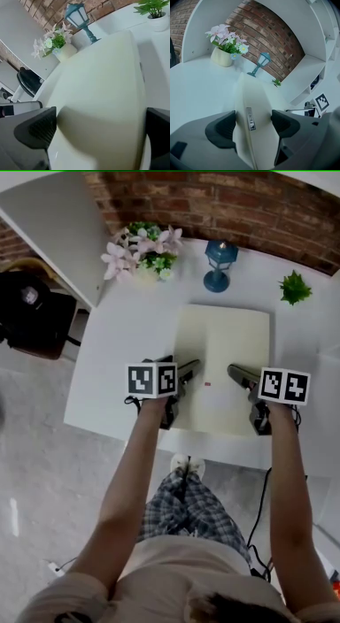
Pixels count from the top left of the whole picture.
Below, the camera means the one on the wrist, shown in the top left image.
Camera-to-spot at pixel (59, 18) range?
434 mm

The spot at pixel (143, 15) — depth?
191 mm

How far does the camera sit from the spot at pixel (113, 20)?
261 mm

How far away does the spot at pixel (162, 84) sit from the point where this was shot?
103 mm

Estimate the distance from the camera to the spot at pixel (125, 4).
235 mm

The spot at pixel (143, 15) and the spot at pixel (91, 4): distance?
263 mm

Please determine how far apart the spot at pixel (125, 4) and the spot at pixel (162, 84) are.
384 mm

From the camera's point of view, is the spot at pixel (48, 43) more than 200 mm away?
yes

